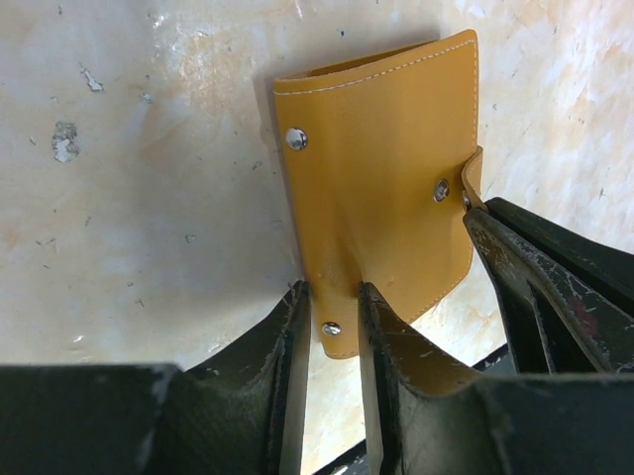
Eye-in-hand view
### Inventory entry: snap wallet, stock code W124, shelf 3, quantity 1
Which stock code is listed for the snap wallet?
W124

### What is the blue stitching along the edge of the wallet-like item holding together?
The stitching is pale, not blue.

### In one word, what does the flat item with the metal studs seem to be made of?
Leather

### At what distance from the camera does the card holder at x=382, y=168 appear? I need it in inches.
Roughly 5.5 inches

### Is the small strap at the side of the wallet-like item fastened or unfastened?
Unfastened

